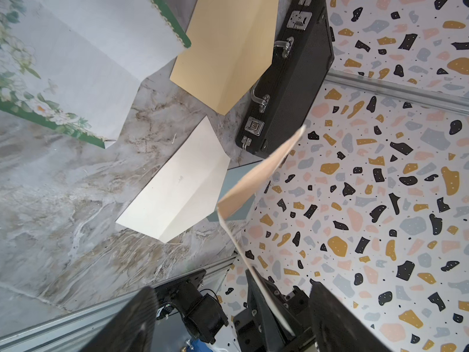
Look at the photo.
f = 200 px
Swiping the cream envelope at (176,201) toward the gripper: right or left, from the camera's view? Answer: right
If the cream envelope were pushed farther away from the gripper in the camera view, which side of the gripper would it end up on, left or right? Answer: left
